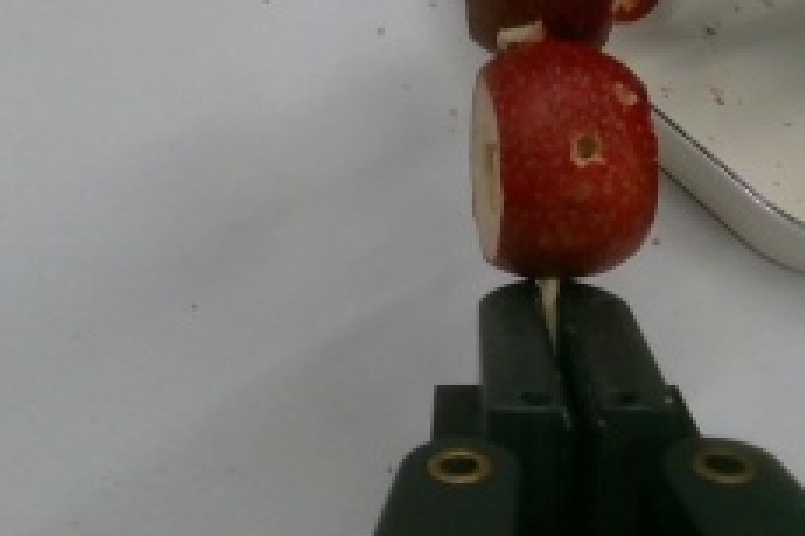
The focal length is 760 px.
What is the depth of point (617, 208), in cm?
8.8
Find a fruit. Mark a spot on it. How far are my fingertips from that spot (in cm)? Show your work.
Where the fingertips would meet: at (534, 352), depth ≈ 11.4 cm
Fruit: at (565, 148), depth ≈ 8.6 cm
Ahead = object depth - fingertip depth = 8.6 - 11.4 = -2.8 cm
Right of the fingertips ≈ 0.1 cm
Down from the fingertips ≈ -2.5 cm
Total distance = √(ahead² + right² + down²) = √((-2.8)² + 0.1² + (-2.5)²) = 3.8 cm
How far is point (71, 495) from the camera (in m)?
0.13
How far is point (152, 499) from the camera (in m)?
0.13
